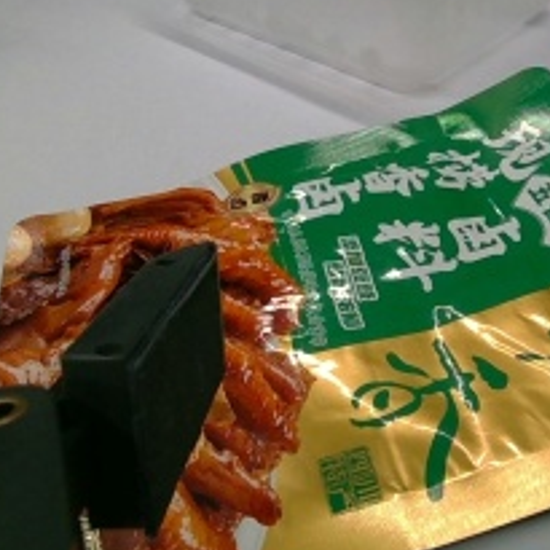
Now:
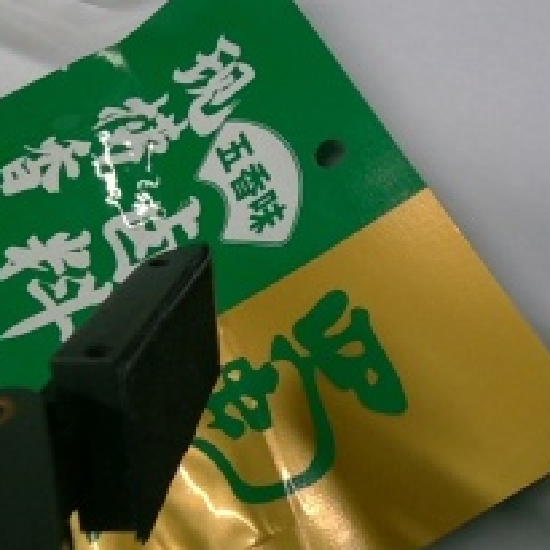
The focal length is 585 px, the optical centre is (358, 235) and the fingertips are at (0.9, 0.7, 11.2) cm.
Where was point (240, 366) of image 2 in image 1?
out of view
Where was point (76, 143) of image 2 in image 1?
[417, 170]
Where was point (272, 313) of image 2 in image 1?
out of view
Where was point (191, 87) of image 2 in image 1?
[500, 150]
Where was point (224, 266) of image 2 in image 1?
[547, 259]
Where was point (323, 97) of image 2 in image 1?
out of view
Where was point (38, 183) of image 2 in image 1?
[394, 189]
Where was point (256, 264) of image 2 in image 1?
out of view
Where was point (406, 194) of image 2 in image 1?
out of view
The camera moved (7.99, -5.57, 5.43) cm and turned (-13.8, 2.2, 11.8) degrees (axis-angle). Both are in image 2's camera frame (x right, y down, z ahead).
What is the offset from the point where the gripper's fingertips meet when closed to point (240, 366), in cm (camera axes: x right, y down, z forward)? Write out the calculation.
Same point in image 1: out of view, so can't triangulate
Estimated depth ≈ 11.8 cm
Right of the camera = (x - centre x) × depth / focal length = (240 - 358) × 11.8 / 585 = -2.4 cm
Down from the camera = (y - centre y) × depth / focal length = (366 - 235) × 11.8 / 585 = 2.6 cm
Offset = (right, down, depth) - fingertips = (-2.4, 2.6, 11.8) - (0.9, 0.7, 11.2) = (-3.3, 1.9, 0.6) cm
Would the fingertips close on that exact spot? no
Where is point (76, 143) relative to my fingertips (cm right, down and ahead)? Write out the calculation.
Same point in image 1: (417, 170)
Lens distortion: small
Corrected for the turn = (417, 170) rotated by (13.8, -2.2, -11.8) degrees = (367, 13)
Disparity in x = 367 - 76 = 291 px
Pixels from centre = 367 - 358 = 9 px
Depth = (focal length × move right - pixels from centre × move ahead) / disparity = (585 × 7.99 - 9 × 5.43) / 291 = (4674.15 - 48.87) / 291 = 4625.28 / 291 = 15.9 cm
Right of the camera = (x - centre x) × depth / focal length = (76 - 358) × 15.9 / 585 = -7.7 cm
Down from the camera = (y - centre y) × depth / focal length = (143 - 235) × 15.9 / 585 = -2.5 cm
Offset = (right, down, depth) - fingertips = (-7.7, -2.5, 15.9) - (0.9, 0.7, 11.2) = (-8.6, -3.2, 4.7) cm
Would the fingertips close on that exact spot? no
